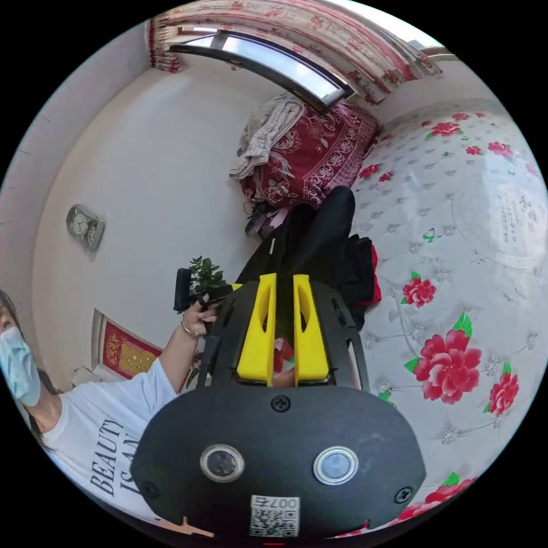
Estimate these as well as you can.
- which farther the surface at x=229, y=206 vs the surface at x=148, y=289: The surface at x=229, y=206.
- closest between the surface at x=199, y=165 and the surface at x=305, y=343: The surface at x=305, y=343.
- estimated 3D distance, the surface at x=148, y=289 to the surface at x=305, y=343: 123 cm.
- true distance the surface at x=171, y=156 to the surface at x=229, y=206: 59 cm.
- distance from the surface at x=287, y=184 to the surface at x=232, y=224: 54 cm.
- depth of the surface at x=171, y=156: 76 cm.
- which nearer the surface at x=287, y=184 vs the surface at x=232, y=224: The surface at x=287, y=184.
